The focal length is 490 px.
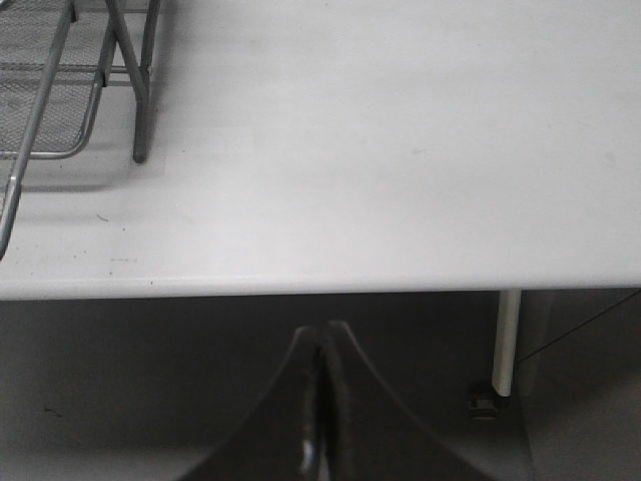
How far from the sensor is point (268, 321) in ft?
3.291

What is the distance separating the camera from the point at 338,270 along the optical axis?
0.386m

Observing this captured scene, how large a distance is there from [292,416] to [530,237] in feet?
1.229

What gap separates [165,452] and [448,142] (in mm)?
896

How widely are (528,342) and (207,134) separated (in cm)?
71.9

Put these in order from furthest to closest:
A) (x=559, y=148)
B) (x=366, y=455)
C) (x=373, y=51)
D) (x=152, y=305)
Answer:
(x=152, y=305), (x=373, y=51), (x=559, y=148), (x=366, y=455)

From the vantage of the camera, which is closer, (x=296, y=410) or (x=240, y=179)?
(x=296, y=410)

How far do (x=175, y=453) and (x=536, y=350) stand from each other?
0.733 m

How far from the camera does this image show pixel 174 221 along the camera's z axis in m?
0.400

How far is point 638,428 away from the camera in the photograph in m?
0.593

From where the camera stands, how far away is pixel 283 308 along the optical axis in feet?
3.023

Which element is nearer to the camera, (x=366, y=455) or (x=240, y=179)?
(x=366, y=455)

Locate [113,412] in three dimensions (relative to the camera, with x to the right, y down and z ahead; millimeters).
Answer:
(-430, 387, 1051)

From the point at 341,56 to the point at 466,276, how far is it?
0.821 ft

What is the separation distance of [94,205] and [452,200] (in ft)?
0.970

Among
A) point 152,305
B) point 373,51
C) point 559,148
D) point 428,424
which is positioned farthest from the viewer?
point 428,424

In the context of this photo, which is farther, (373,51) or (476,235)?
(373,51)

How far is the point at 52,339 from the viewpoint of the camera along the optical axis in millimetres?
1048

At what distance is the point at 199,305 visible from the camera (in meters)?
0.939

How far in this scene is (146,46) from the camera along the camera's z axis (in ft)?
1.510

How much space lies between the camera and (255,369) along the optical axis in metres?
1.084

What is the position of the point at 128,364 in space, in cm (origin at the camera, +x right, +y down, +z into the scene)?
(-41.3, 29.7, 108.9)

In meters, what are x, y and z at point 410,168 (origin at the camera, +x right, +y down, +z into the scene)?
(0.081, -0.053, 0.432)
